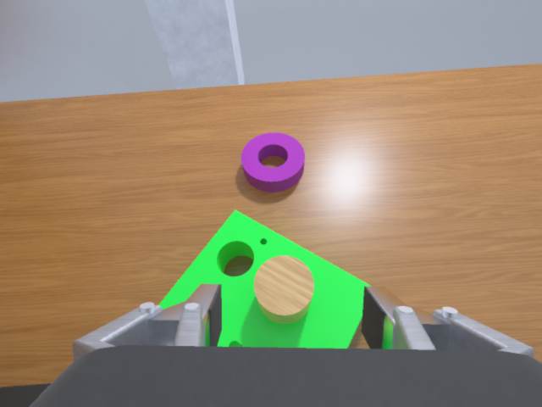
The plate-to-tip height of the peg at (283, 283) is 3 cm.
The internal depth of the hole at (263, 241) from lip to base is 1 cm.
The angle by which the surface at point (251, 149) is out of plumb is 90 degrees.
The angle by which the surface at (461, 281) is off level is 0 degrees.
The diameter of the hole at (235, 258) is 3 cm.
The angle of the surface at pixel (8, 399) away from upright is 90 degrees.
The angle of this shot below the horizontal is 58 degrees.
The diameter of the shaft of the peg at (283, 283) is 4 cm.
